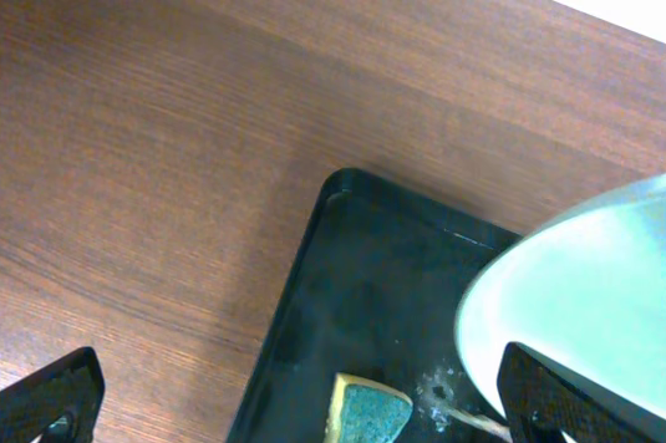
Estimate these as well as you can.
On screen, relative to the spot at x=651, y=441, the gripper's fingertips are higher.
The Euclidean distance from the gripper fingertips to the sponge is 8.5 inches.
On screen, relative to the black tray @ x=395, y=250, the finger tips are lower.
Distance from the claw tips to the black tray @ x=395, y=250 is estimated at 9.9 inches.
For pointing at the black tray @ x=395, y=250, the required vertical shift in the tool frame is down.
